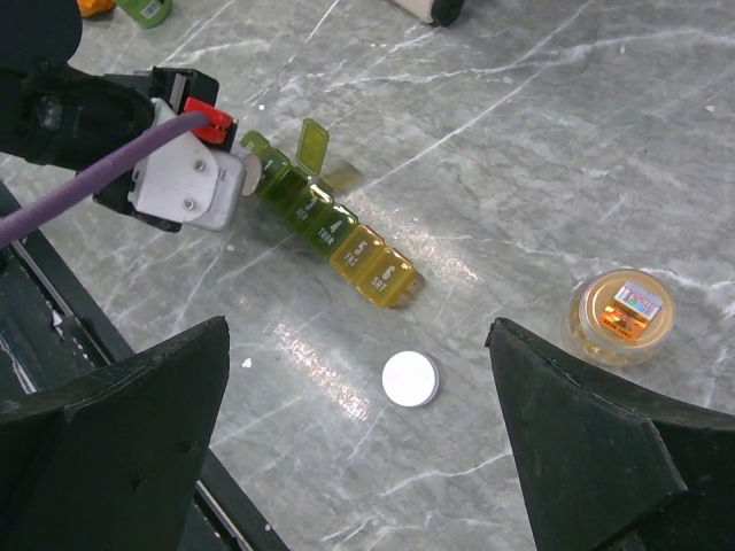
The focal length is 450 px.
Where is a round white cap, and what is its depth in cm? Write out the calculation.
Pixel: (409, 372)
Endpoints: (383, 378), (439, 378)
Span in pixels = 439 − 383 = 56 px
Actual span ≈ 4.0 cm
Depth = focal length × actual span / span in pixels = 450 × 4.0 / 56 = 32.1 cm
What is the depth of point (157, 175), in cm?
22.0
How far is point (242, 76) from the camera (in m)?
0.455
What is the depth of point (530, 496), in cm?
11.1
